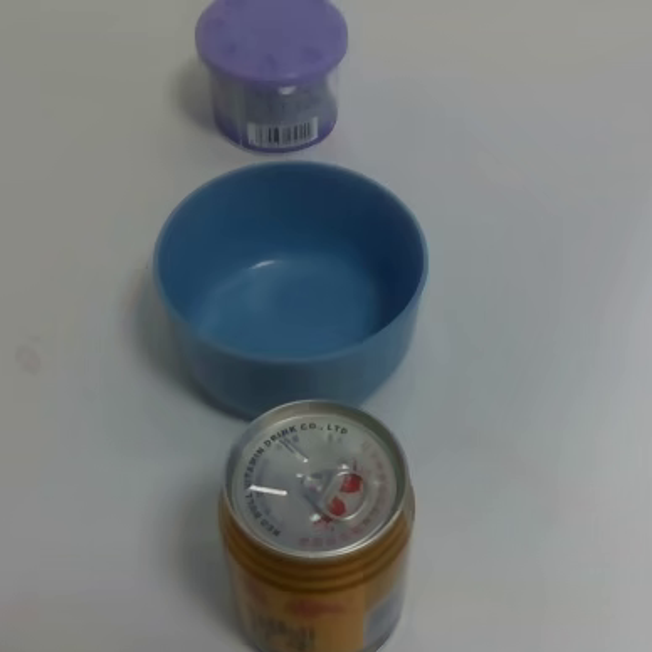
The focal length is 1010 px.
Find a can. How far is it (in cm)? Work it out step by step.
Position in the image: (318, 562)
Edges: (220, 523), (408, 550)
Apparent size = √((408 − 220)² + (550 − 523)²) = 190 px
Physical size ≈ 6.1 cm
Distance from the camera = focal length × physical size / apparent size = 1010 × 6.1 / 190 = 32.4 cm
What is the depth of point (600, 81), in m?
0.60
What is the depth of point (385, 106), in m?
0.58
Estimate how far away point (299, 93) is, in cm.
51.1
